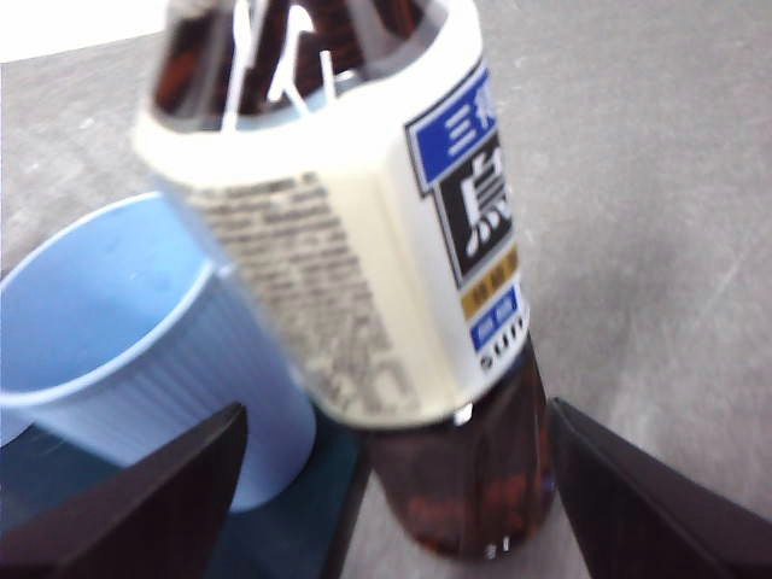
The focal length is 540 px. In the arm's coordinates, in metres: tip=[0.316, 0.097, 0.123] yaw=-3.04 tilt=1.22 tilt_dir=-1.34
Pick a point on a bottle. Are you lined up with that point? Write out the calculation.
Bottle: at (322, 127)
Going straight down, the gripper lands at: (400, 418)
Gap right in the image ≈ 0.012 m, after correcting for the viewing angle (in raw pixels, the point is left of the landing spot)
Gap up in the image ≈ -0.001 m
Image right, in the arm's axes = (cos(yaw), sin(yaw)) = (cos(-3.04), sin(-3.04)) = (-0.995, -0.101)
Image up, in the arm's axes = (-sin(yaw), cos(yaw)) = (0.101, -0.995)
Move = gap right × image right + gap up × image up = 0.012 × (-0.995, -0.101) + (-0.001) × (0.101, -0.995) = (-0.012, 0.000) m
New position = tip + move = (0.316, 0.097) + (-0.012, 0.000) = (0.304, 0.097) m
Length of the move = √((-0.012)² + 0.000²) = 0.012 m
Lined up (within 0.02 m)? 0.012 < 0.02, so yes
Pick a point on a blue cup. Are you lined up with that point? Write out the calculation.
Blue cup: at (79, 302)
Going straight down, the gripper lands at: (400, 418)
Gap right in the image ≈ -0.120 m
Gap up in the image ≈ 0.072 m
Image right, in the arm's axes = (cos(yaw), sin(yaw)) = (cos(-3.04), sin(-3.04)) = (-0.995, -0.101)
Image up, in the arm's axes = (-sin(yaw), cos(yaw)) = (0.101, -0.995)
Move = gap right × image right + gap up × image up = -0.120 × (-0.995, -0.101) + 0.072 × (0.101, -0.995) = (0.127, -0.060) m
New position = tip + move = (0.316, 0.097) + (0.127, -0.060) = (0.443, 0.037) m
Length of the move = √(0.127² + (-0.060)²) = 0.140 m
Lined up (within 0.02 m)? 0.140 ≥ 0.02, so no
